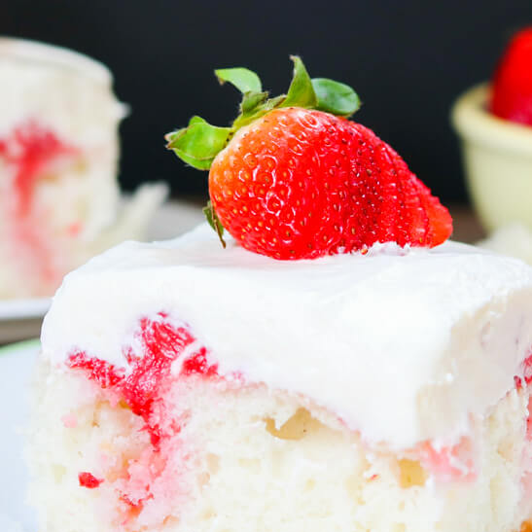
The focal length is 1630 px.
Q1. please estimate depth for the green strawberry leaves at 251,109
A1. 26.8 cm

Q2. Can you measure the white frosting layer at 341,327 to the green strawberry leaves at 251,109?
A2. 4.4 cm

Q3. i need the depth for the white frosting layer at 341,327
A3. 24.6 cm

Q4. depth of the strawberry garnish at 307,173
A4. 26.1 cm

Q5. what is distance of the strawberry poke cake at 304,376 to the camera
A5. 25.0 cm

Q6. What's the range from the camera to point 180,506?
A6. 26.5 cm

